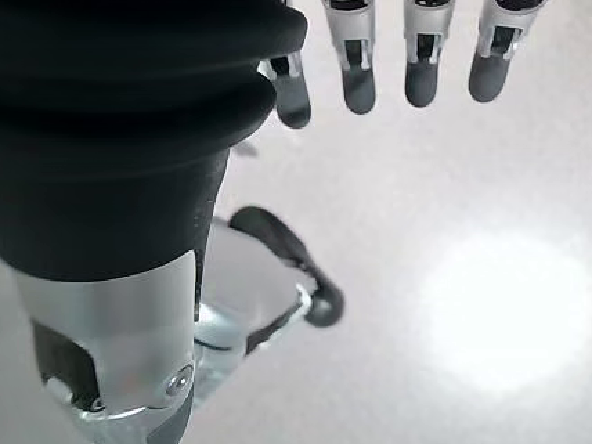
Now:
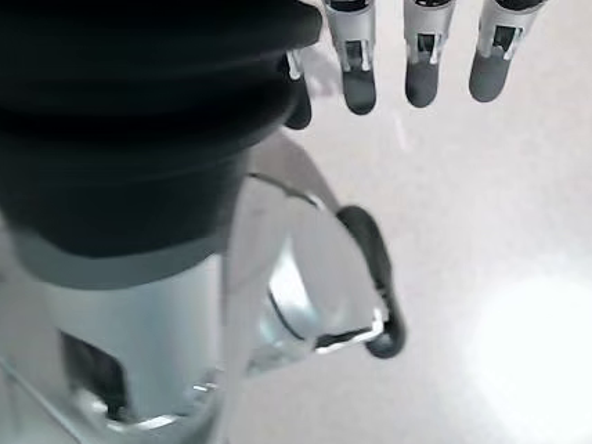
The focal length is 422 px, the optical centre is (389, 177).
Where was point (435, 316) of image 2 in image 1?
[368, 273]
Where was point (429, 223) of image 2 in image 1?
[334, 193]
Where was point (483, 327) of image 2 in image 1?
[413, 264]
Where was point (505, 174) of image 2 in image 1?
[384, 127]
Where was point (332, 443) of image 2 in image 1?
[317, 433]
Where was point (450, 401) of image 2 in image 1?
[409, 342]
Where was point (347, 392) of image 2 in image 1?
[314, 378]
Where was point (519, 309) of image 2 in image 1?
[437, 236]
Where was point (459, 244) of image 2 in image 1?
[367, 201]
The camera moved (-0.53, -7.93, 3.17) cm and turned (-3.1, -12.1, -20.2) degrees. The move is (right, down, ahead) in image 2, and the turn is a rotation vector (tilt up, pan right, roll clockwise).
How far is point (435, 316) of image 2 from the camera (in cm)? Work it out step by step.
Match in image 1: (368, 273)
Lens distortion: small
With the camera's turn undone = (368, 273) rotated by (3.1, 12.1, 20.2) degrees = (428, 252)
Disparity in y = 252 − 316 = -64 px
Pixels from centre = 252 − 177 = 75 px
Depth = (focal length × move down − pixels from centre × move ahead) / disparity = (422 × (-7.93) − 75 × 3.17) / (-64) = (-3346.46 − 237.75) / (-64) = -3584.21 / (-64) = 56.0 cm
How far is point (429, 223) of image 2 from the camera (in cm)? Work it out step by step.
Match in image 1: (334, 193)
Lens distortion: small
With the camera's turn undone = (334, 193) rotated by (3.1, 12.1, 20.2) degrees = (424, 166)
Disparity in y = 166 − 223 = -57 px
Pixels from centre = 166 − 177 = -11 px
Depth = (focal length × move down − pixels from centre × move ahead) / disparity = (422 × (-7.93) − (-11) × 3.17) / (-57) = (-3346.46 − (-34.87)) / (-57) = -3311.59 / (-57) = 58.1 cm
